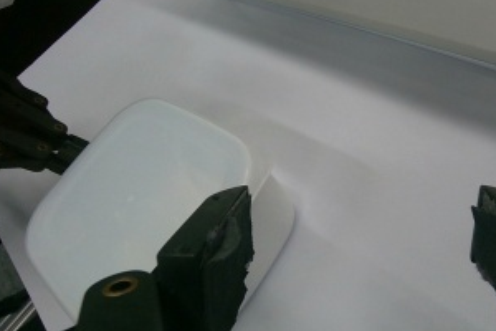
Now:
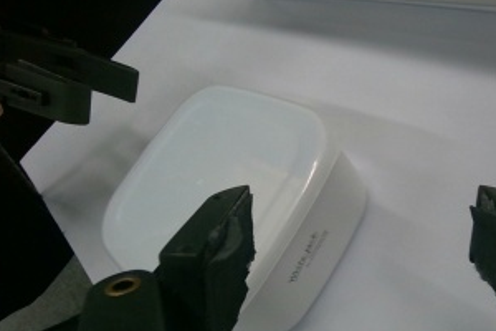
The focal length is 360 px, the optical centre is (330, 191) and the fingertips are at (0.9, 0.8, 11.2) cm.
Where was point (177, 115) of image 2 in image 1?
[112, 128]
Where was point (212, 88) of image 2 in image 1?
[148, 102]
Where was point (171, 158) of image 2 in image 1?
[102, 172]
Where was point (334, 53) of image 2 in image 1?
[286, 68]
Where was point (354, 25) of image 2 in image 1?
[310, 42]
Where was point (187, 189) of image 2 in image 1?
[120, 204]
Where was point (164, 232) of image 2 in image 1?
[92, 243]
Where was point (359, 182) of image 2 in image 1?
[286, 201]
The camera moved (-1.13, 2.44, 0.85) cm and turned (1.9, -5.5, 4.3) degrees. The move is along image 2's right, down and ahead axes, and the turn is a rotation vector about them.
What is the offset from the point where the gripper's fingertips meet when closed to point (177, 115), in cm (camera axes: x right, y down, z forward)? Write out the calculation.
Same point in image 1: (112, 128)
Lens distortion: small
Without the rotation = (112, 128) rotated by (-1.9, 5.5, -4.3) degrees = (154, 157)
Parallax in y = 157 − 115 = 42 px
Pixels from centre = 157 − 191 = -34 px
Depth = (focal length × move down − pixels from centre × move ahead) / parallax = (360 × 2.44 − (-34) × 0.85) / 42 = (878.4 − (-28.9)) / 42 = 907.3 / 42 = 21.6 cm
Right of the camera = (x − centre x) × depth / focal length = (177 − 330) × 21.6 / 360 = -9.2 cm
Down from the camera = (y − centre y) × depth / focal length = (115 − 191) × 21.6 / 360 = -4.6 cm
Offset = (right, down, depth) − fingertips = (-9.2, -4.6, 21.6) − (0.9, 0.8, 11.2) = (-10.1, -5.4, 10.4) cm
If I closed now, would that point be between the fingertips? no
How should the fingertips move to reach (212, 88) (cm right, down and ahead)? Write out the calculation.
Same point in image 1: (148, 102)
Lens distortion: small
Without the rotation = (148, 102) rotated by (-1.9, 5.5, -4.3) degrees = (185, 130)
Parallax in y = 130 − 88 = 42 px
Pixels from centre = 130 − 191 = -61 px
Depth = (focal length × move down − pixels from centre × move ahead) / parallax = (360 × 2.44 − (-61) × 0.85) / 42 = (878.4 − (-51.85)) / 42 = 930.25 / 42 = 22.1 cm
Right of the camera = (x − centre x) × depth / focal length = (212 − 330) × 22.1 / 360 = -7.2 cm
Down from the camera = (y − centre y) × depth / focal length = (88 − 191) × 22.1 / 360 = -6.3 cm
Offset = (right, down, depth) − fingertips = (-7.2, -6.3, 22.1) − (0.9, 0.8, 11.2) = (-8.1, -7.1, 10.9) cm
If I closed now, would that point be between the fingertips? no
